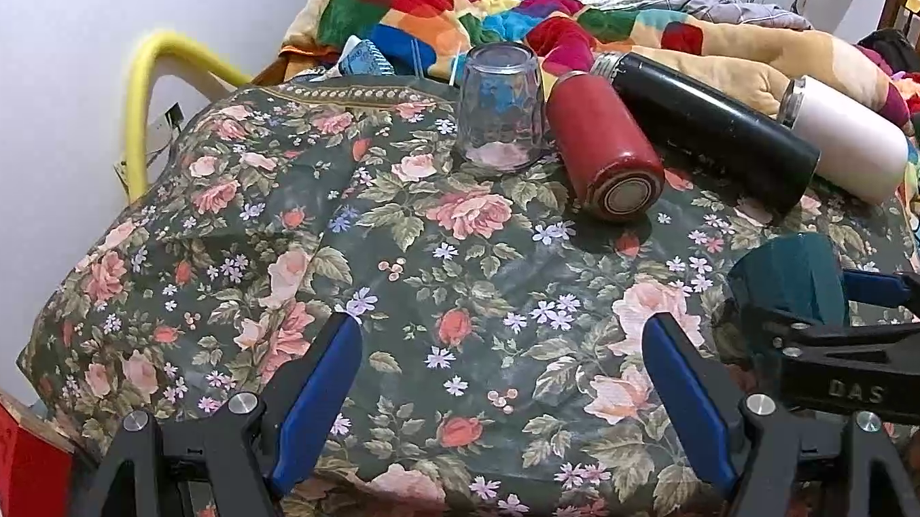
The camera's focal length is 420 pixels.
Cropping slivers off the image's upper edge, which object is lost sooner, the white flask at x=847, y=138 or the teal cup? the white flask
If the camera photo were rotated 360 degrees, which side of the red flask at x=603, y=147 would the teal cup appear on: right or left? right
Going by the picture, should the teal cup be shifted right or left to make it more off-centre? right
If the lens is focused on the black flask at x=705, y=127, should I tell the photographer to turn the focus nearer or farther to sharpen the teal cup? nearer
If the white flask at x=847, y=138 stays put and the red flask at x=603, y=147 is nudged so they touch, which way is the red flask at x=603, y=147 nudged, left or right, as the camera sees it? right
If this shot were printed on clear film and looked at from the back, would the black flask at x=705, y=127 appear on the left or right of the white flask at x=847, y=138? right
